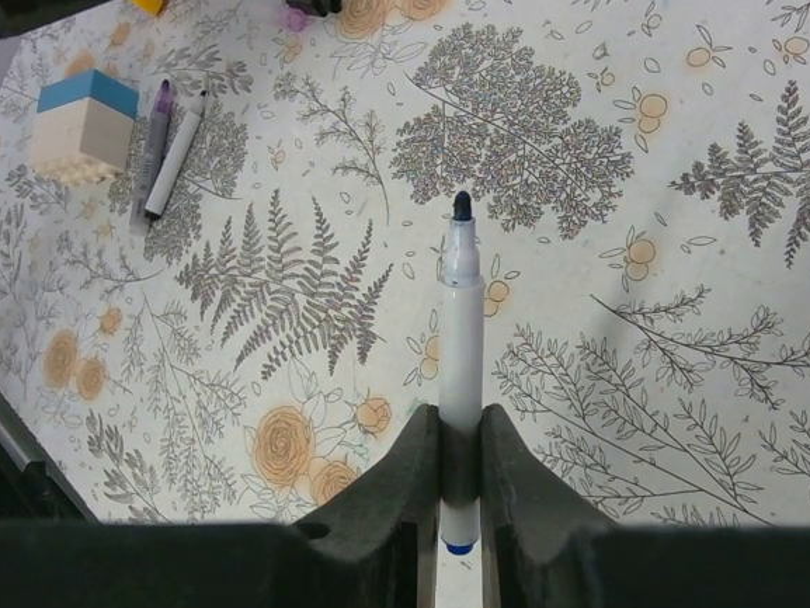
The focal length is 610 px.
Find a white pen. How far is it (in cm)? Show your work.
Pixel: (157, 200)
Edge pixels: (149, 218), (203, 90)
Span in pixels = sqrt((203 - 149)^2 + (218 - 90)^2) = 139 px
True span: about 8.7 cm
Depth = focal length * true span / span in pixels = 610 * 8.7 / 139 = 38.2 cm
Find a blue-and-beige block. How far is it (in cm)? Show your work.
Pixel: (87, 104)
Edge pixels: (72, 184), (93, 70)
Span in pixels = sqrt((93 - 72)^2 + (184 - 70)^2) = 116 px
True span: about 7.8 cm
Depth = focal length * true span / span in pixels = 610 * 7.8 / 116 = 41.0 cm
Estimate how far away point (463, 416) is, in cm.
12.6
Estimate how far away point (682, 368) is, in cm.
21.8
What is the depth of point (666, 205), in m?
0.23
